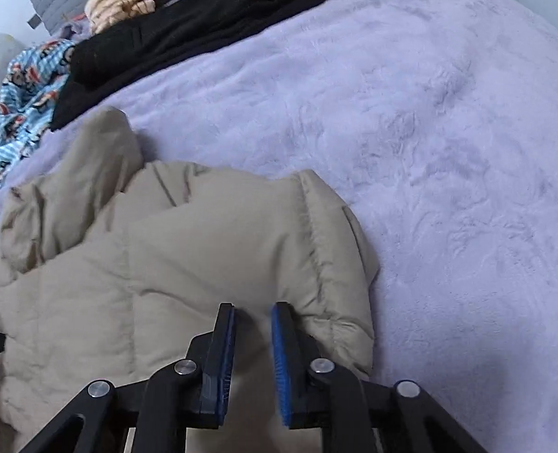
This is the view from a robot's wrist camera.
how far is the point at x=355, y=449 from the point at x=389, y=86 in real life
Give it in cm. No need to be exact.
24cm
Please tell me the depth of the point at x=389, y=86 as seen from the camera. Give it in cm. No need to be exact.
20cm
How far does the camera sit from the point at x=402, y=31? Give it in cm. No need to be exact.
24cm
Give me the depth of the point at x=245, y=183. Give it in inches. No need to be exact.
6in
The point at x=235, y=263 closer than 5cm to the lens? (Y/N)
N
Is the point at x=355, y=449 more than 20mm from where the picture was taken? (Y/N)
Y
